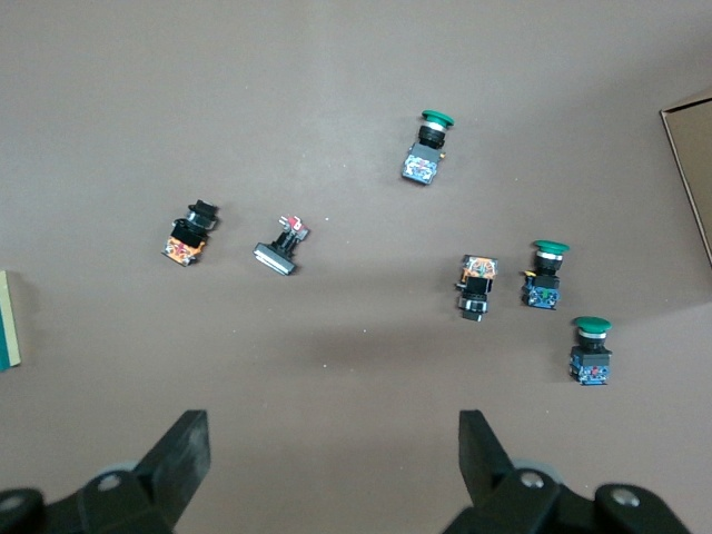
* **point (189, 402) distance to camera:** 54.7 cm
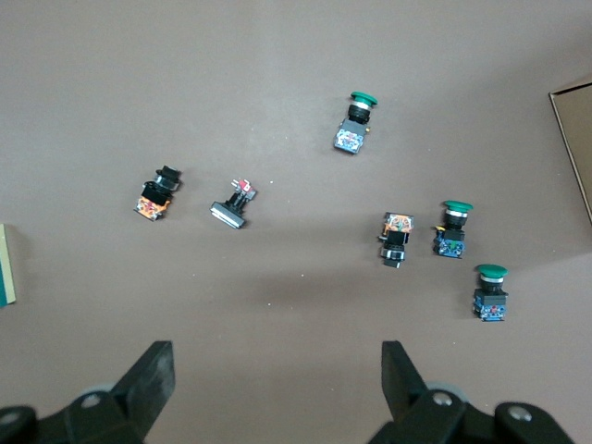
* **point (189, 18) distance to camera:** 48.8 cm
